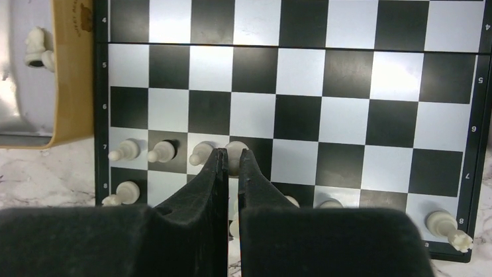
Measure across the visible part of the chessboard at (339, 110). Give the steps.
Actual size ≈ 27.6 cm
Opposite edges: (95, 110), (490, 110)
Size in the image = 490 − 95 = 395 px
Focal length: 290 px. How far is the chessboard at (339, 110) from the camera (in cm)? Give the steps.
Distance from the camera = focal length × actual size ÷ size in the image = 290 × 27.6 ÷ 395 = 20.3 cm
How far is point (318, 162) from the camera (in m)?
0.201
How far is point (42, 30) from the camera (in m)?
0.233
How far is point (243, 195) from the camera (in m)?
0.086
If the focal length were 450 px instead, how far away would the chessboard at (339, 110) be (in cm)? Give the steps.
Distance from the camera = focal length × actual size ÷ size in the image = 450 × 27.6 ÷ 395 = 31.4 cm
